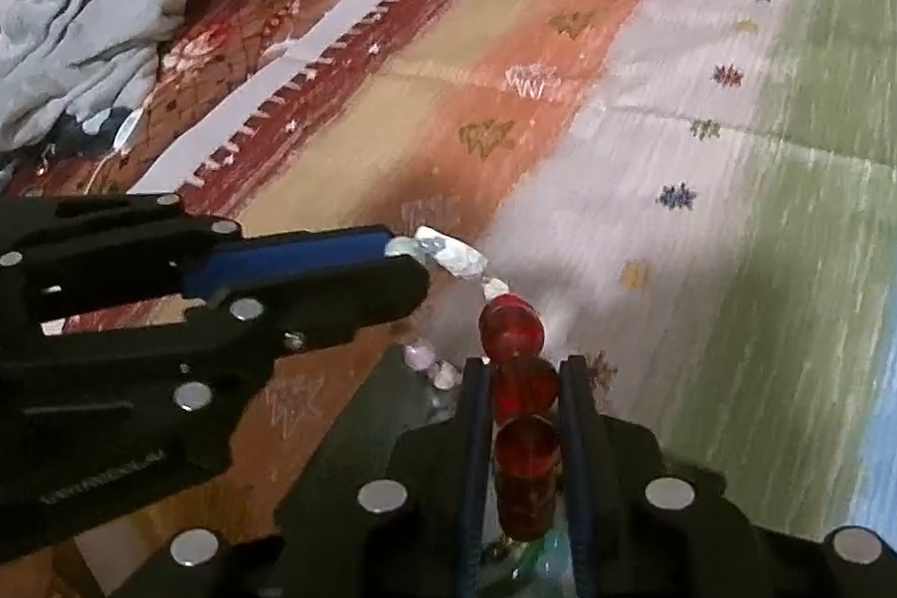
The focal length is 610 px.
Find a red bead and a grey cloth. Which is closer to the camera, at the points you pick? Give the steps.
Red bead: pixel (508, 326), depth ≈ 12.7 cm
Grey cloth: pixel (78, 39), depth ≈ 48.9 cm
Comparison: 12.7 < 48.9
Answer: red bead
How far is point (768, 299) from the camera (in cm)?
29.3
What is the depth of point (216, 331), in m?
0.112
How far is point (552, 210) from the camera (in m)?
0.355
